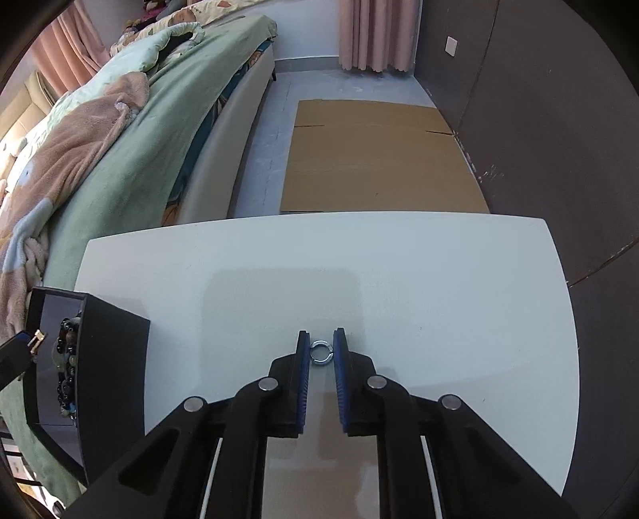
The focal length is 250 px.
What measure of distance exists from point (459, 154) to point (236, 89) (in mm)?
861

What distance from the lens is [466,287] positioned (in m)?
0.134

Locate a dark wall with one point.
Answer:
(539, 120)

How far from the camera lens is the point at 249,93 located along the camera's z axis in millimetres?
682

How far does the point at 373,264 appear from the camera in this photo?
0.473 ft

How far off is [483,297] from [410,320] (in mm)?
54

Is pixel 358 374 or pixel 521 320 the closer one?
pixel 358 374

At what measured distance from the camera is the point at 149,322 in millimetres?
136

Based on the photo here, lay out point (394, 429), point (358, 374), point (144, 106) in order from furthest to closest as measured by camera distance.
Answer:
point (144, 106), point (358, 374), point (394, 429)

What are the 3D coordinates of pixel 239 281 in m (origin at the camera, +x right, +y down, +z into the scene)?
(-0.049, 0.005, 0.146)

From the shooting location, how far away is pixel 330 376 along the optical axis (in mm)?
123

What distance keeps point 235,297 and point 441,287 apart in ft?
0.408

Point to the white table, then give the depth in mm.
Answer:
(399, 280), 140 mm

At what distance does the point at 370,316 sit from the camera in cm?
13.3

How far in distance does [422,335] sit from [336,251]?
71mm

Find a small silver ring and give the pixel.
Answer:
(320,352)

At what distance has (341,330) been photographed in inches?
4.79

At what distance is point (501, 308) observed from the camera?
0.127 m

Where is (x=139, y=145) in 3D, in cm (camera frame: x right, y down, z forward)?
(-26.8, -19.1, 25.5)

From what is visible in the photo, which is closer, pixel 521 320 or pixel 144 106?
pixel 521 320
